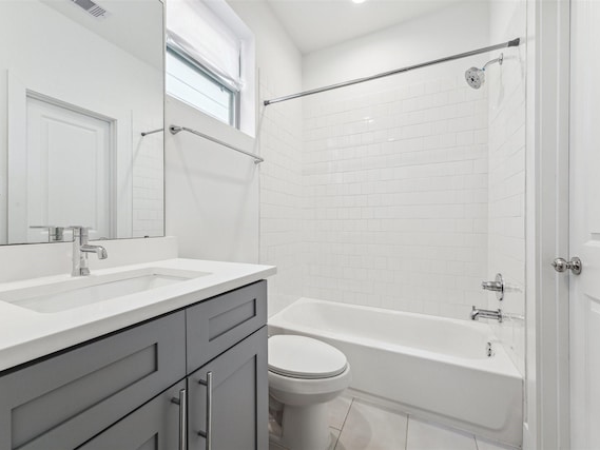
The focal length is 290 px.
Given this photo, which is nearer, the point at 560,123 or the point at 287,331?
the point at 560,123

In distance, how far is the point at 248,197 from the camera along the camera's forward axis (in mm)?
1945

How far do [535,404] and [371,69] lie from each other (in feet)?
7.94

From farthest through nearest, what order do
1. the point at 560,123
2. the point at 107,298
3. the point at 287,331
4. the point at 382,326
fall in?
the point at 382,326, the point at 287,331, the point at 560,123, the point at 107,298

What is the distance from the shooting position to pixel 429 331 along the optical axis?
2.23 m

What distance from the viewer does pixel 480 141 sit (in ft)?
7.08

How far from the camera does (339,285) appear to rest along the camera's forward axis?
260 cm

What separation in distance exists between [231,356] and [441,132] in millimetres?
2174

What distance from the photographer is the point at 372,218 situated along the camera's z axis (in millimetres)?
2482

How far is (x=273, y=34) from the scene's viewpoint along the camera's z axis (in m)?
2.25

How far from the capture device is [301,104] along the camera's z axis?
2697 mm

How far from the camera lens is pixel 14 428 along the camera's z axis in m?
0.40

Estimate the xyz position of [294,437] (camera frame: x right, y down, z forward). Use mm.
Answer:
(-29, 1012, 1394)

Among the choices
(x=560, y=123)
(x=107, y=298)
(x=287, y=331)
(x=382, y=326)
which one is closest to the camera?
(x=107, y=298)

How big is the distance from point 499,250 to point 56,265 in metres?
2.23

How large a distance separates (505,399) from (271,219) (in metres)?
1.69

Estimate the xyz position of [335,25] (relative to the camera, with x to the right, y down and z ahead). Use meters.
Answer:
(0.28, -1.60, 2.37)

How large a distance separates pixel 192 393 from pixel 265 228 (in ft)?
4.83

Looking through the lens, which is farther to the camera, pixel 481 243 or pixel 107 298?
pixel 481 243

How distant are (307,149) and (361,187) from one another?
2.05 ft

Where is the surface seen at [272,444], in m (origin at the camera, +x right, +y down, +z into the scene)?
(-0.14, 1.09, 1.45)

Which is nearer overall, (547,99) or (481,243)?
(547,99)

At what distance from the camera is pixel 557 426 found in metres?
1.23
